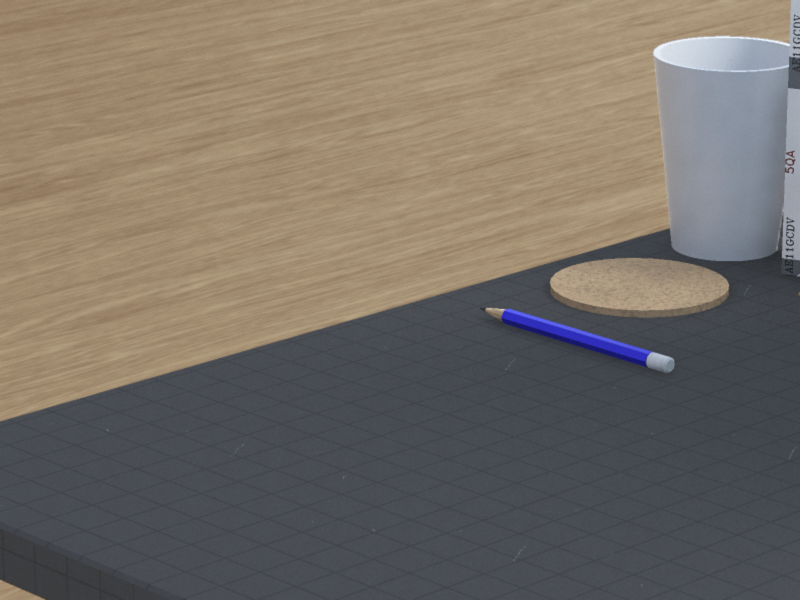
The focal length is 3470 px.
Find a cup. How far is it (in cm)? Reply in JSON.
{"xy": [724, 144], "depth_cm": 193.1}
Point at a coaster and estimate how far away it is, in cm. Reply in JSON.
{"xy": [639, 287], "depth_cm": 189.7}
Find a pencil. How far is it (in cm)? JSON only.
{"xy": [583, 339], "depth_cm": 180.4}
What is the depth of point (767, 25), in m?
6.564
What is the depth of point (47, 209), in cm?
533.7
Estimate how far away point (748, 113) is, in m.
1.924
